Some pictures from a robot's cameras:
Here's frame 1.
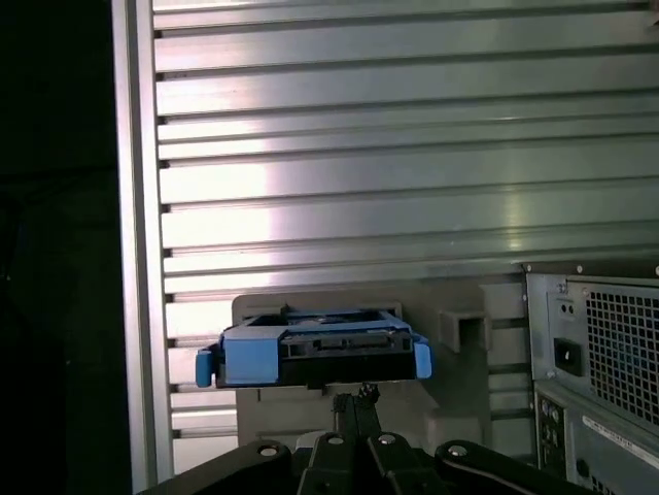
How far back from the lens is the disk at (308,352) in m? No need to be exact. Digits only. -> 0.20
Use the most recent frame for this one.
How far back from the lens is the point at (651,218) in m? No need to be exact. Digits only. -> 0.36
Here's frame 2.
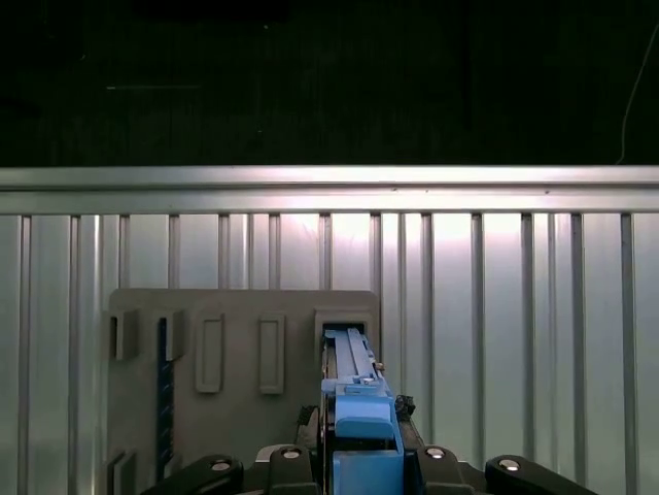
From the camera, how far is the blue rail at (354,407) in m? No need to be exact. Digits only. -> 0.14
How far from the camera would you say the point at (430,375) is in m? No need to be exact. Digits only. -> 0.32
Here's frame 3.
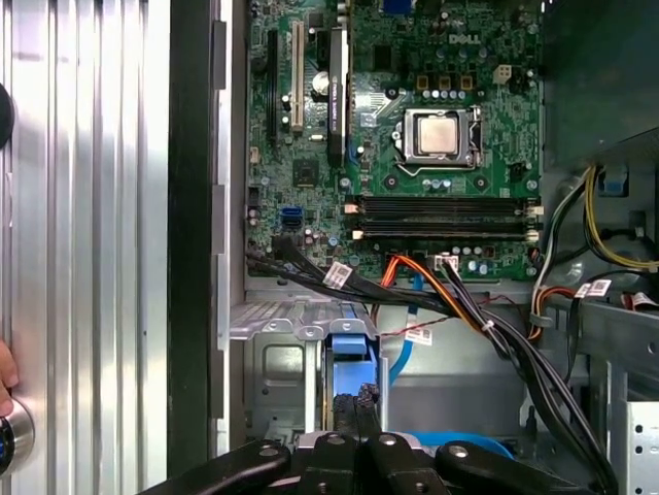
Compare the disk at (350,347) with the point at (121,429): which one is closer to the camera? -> disk at (350,347)
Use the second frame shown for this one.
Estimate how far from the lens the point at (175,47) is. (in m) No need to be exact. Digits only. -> 1.14
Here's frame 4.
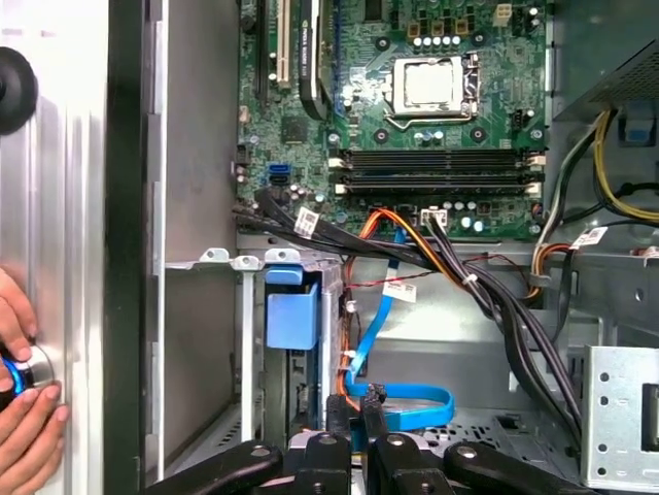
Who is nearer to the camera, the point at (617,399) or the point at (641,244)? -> point at (617,399)
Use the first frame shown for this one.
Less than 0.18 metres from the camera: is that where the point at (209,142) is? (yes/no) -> no
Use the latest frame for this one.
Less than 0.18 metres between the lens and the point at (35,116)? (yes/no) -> no
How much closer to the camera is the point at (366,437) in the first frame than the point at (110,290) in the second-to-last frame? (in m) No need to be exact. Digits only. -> 0.22
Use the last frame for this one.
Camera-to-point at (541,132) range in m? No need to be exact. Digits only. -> 0.31
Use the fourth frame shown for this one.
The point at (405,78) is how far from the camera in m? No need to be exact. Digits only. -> 0.32
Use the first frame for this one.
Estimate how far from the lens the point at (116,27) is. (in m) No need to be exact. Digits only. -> 0.37
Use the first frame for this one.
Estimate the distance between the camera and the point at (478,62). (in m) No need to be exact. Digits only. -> 0.36
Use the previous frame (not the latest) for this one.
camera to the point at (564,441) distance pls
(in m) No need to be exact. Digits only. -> 0.23
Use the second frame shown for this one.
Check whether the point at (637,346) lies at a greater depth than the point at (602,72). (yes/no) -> no
